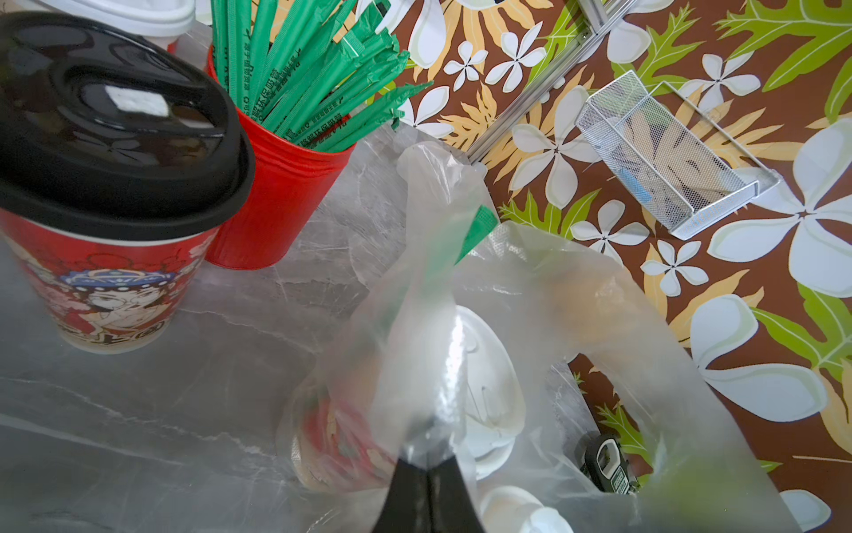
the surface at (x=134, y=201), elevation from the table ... 173 mm
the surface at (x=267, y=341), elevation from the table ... 0 mm
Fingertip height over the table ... 203 mm
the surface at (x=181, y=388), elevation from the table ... 0 mm
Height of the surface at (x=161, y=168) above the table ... 182 mm
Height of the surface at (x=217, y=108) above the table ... 184 mm
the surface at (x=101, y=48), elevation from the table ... 183 mm
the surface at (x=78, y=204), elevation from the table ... 169 mm
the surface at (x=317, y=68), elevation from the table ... 166 mm
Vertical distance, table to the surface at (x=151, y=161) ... 182 mm
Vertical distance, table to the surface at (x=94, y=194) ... 174 mm
